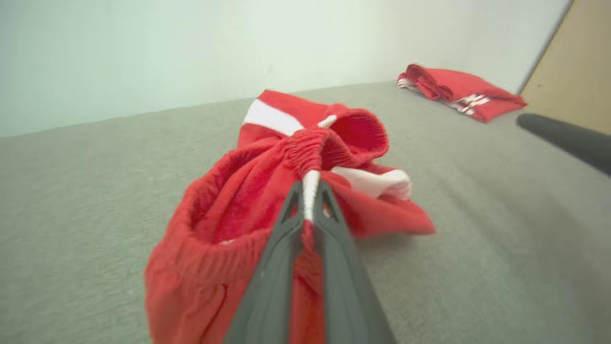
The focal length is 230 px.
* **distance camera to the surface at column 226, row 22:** 437 mm
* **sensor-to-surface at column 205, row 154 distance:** 242 mm
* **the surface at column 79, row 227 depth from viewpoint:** 169 mm
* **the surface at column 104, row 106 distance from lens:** 426 mm
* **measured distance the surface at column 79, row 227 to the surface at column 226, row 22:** 436 mm
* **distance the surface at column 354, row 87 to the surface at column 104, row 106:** 481 mm
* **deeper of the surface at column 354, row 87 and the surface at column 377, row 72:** The surface at column 377, row 72
